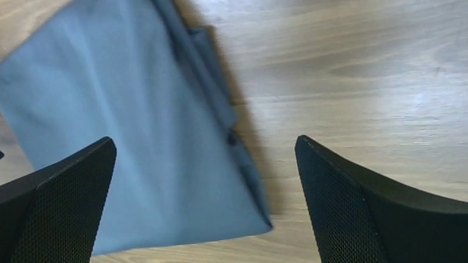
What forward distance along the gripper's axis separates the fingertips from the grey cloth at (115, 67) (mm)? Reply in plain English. 88 mm from the fingertips.
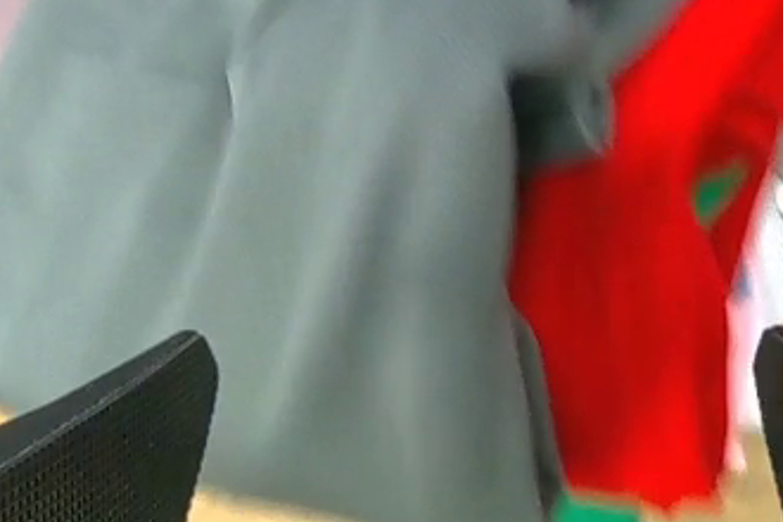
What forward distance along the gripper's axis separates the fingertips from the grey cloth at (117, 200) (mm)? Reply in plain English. 97 mm from the fingertips.
